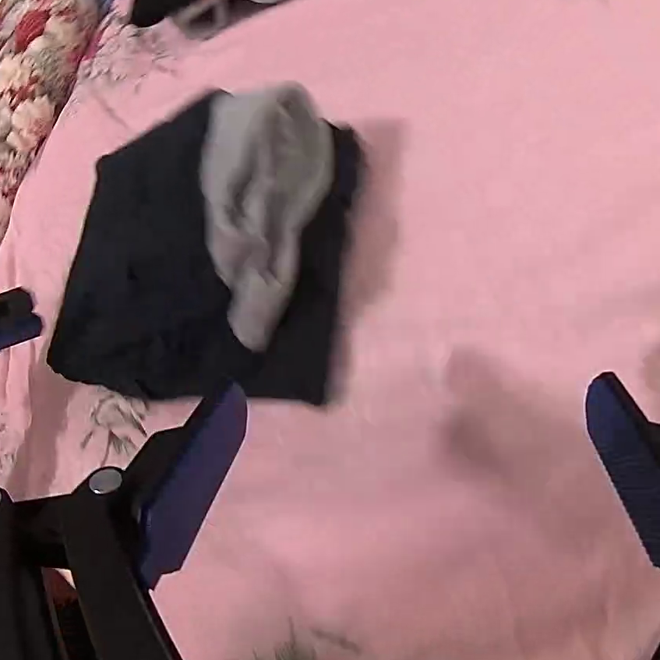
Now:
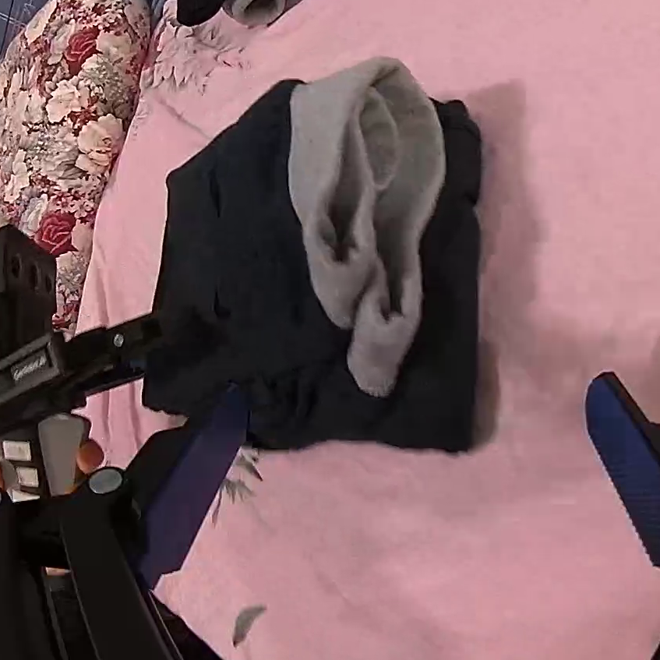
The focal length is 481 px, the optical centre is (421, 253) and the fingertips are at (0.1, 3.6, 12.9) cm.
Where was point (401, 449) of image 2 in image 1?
[267, 402]
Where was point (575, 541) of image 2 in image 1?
[409, 490]
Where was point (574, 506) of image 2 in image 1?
[409, 458]
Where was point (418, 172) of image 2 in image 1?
[305, 175]
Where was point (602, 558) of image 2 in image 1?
[431, 506]
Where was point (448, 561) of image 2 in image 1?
[301, 505]
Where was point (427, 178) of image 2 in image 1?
[311, 181]
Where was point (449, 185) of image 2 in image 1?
[332, 191]
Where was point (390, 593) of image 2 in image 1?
[250, 533]
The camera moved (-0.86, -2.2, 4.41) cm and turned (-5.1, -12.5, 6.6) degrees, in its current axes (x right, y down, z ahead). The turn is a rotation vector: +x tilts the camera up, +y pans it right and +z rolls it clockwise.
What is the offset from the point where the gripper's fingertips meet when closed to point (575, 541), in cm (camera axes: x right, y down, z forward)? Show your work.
In image 1: (409, 490)
Lens distortion: too large to triangulate
Depth by eye ≈ 13.9 cm
Right of the camera ≈ 5.4 cm
Down from the camera ≈ 10.0 cm
From the fingertips = (right, down, depth) - fingertips = (5.4, 10.0, 13.9) - (0.1, 3.6, 12.9) = (5.3, 6.4, 1.0) cm
Would the fingertips close on that exact spot? no
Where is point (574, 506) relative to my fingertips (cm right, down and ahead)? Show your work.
In image 1: (409, 458)
Lens distortion: too large to triangulate
Depth by eye ≈ 14.6 cm
Right of the camera ≈ 5.4 cm
Down from the camera ≈ 8.9 cm
From the fingertips = (right, down, depth) - fingertips = (5.4, 8.9, 14.6) - (0.1, 3.6, 12.9) = (5.3, 5.3, 1.7) cm
Would the fingertips close on that exact spot? no
